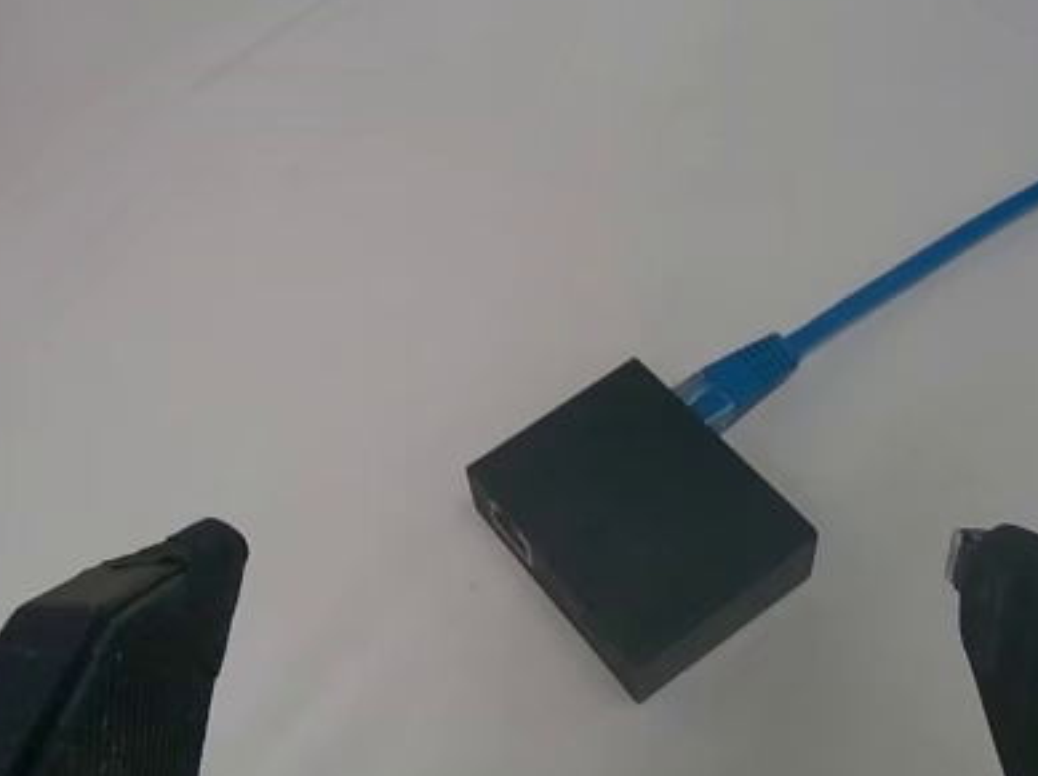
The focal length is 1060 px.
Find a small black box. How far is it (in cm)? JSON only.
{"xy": [633, 516], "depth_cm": 19.2}
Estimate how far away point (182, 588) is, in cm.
8.6
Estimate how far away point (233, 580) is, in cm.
10.1
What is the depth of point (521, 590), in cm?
20.7
